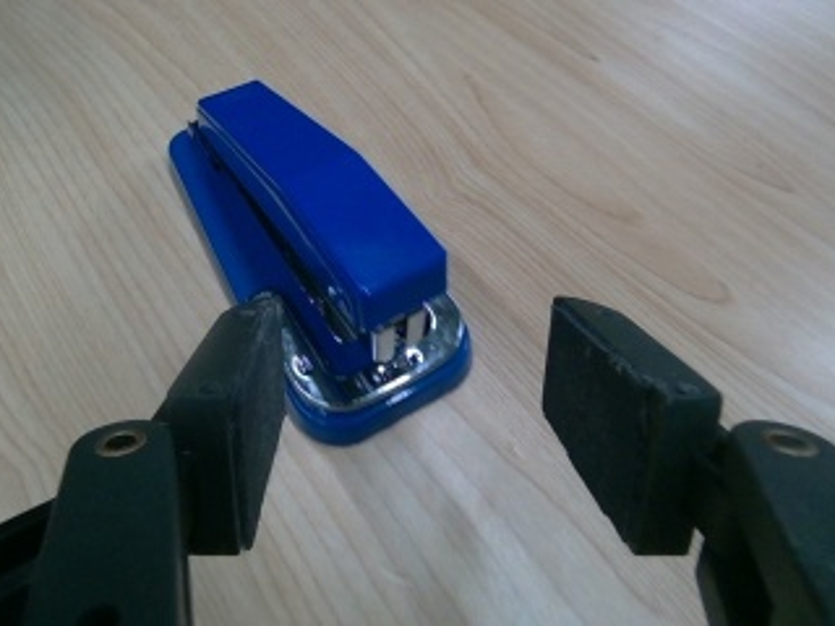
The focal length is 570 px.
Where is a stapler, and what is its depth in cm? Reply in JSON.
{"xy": [317, 238], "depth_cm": 12.8}
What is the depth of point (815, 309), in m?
0.188
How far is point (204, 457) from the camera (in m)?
0.070
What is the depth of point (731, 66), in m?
0.255
